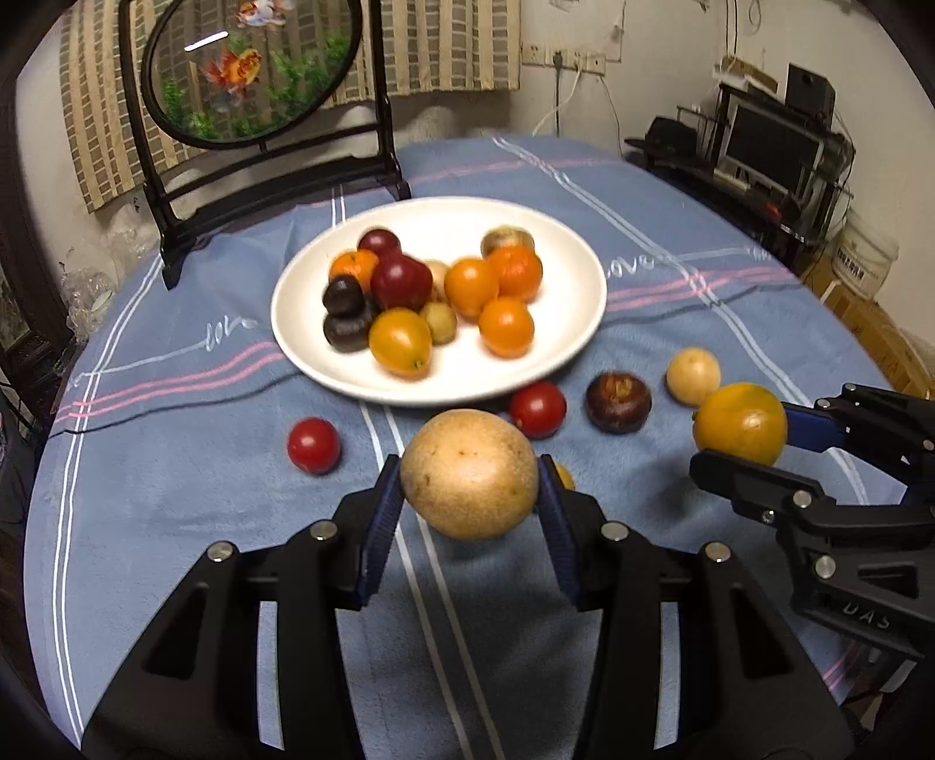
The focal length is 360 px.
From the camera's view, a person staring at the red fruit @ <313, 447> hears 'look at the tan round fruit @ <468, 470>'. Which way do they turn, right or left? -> Right.
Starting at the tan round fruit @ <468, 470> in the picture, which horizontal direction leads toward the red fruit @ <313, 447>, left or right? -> Left.
